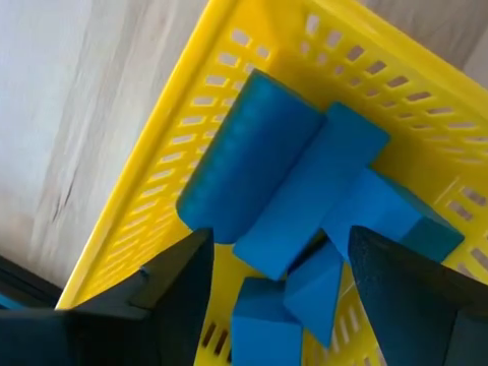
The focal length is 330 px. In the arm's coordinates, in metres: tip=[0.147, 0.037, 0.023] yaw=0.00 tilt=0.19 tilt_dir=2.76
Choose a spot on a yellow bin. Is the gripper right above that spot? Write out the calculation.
Yellow bin: at (183, 132)
Where the gripper would land: (291, 224)
Error right in the image ≈ -0.033 m
Error up in the image ≈ 0.036 m
Image right, in the arm's axes = (cos(yaw), sin(yaw)) = (cos(0.00), sin(0.00)) = (1.000, 0.000)
Image up, in the arm's axes = (-sin(yaw), cos(yaw)) = (0.000, 1.000)
Move = error right × image right + error up × image up = -0.033 × (1.000, 0.000) + 0.036 × (0.000, 1.000) = (-0.033, 0.036) m
New position = tip + move = (0.147, 0.037) + (-0.033, 0.036) = (0.114, 0.073) m
Distance to move = √((-0.033)² + 0.036²) = 0.049 m
Lined up (within 0.02 m)? 0.049 ≥ 0.02, so no
